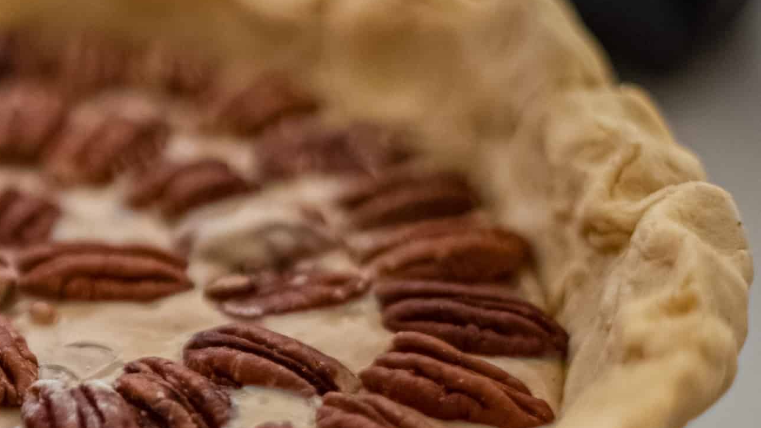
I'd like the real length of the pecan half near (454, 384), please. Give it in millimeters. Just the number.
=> 31
